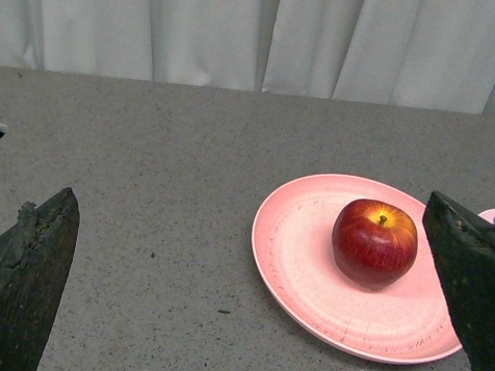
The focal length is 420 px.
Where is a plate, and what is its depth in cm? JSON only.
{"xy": [395, 324], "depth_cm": 38.1}
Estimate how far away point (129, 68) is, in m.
0.76
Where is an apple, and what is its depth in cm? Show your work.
Position in the image: (374, 235)
Opposite edges: (360, 284), (387, 204)
Size in the image = √((387 − 360)² + (284 − 204)²) = 84 px
Actual size ≈ 8.1 cm
Distance from the camera = focal length × actual size / size in the image = 420 × 8.1 / 84 = 40.5 cm
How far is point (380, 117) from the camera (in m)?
0.70
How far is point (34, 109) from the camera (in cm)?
66.1
